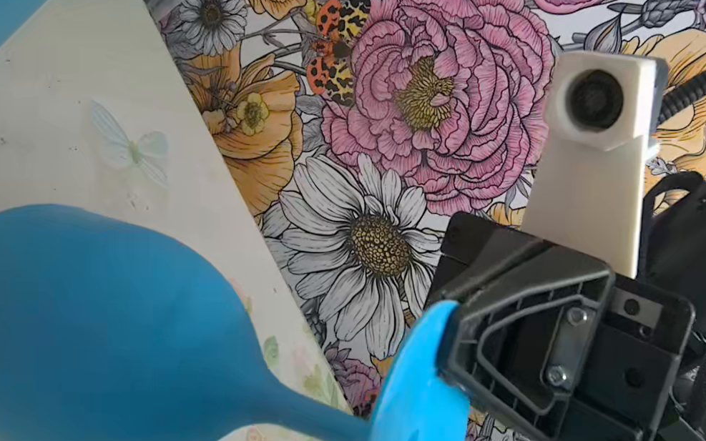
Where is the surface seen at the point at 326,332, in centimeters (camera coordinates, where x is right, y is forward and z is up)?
(-3.8, 79.6, -16.8)

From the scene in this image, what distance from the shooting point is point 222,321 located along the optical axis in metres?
0.157

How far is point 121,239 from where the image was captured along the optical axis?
17.0cm

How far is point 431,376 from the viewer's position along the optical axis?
0.126 m

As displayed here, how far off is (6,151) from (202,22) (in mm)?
453

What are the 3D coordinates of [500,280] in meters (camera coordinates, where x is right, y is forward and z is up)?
(0.046, 0.146, -0.017)

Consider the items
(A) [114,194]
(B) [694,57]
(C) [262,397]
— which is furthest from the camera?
(B) [694,57]

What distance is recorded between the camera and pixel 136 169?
577 mm

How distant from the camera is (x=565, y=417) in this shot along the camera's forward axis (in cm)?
17.1

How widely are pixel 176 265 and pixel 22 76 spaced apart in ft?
1.487

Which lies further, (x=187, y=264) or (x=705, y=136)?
(x=705, y=136)

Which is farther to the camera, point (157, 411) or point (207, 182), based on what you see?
point (207, 182)

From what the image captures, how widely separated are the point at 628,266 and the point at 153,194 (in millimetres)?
522

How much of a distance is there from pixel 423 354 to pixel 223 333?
6.7 cm

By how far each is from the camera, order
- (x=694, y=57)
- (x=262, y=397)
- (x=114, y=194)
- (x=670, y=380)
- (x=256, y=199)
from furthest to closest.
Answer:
(x=256, y=199) → (x=694, y=57) → (x=114, y=194) → (x=670, y=380) → (x=262, y=397)

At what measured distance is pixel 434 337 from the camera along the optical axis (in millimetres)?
123

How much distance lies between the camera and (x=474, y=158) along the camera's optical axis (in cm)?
69.5

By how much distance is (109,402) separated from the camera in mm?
147

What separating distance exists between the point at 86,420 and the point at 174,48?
31.55 inches

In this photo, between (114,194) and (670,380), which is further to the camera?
(114,194)

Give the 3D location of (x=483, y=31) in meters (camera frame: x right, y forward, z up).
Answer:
(0.192, 0.675, 0.256)

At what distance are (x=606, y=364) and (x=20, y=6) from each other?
0.284 meters

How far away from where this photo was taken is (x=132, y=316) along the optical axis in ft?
0.493
